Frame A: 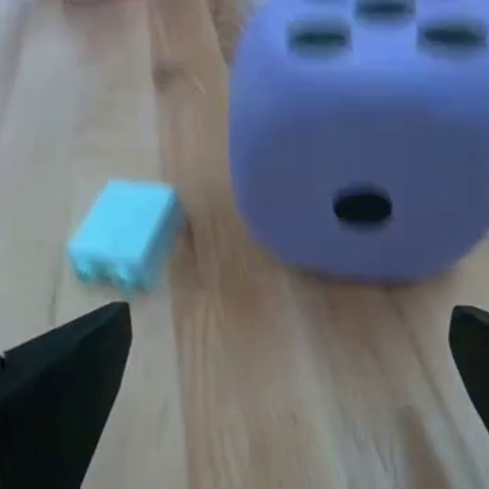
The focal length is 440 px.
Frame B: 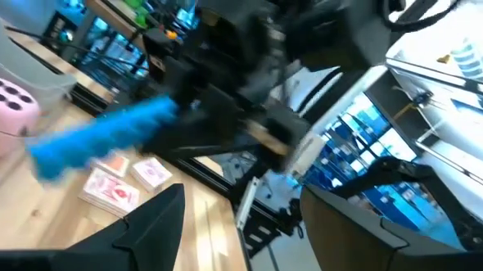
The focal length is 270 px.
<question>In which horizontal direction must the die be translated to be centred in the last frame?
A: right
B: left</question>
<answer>A: right</answer>
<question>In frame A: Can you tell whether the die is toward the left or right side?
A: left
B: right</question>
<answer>B: right</answer>
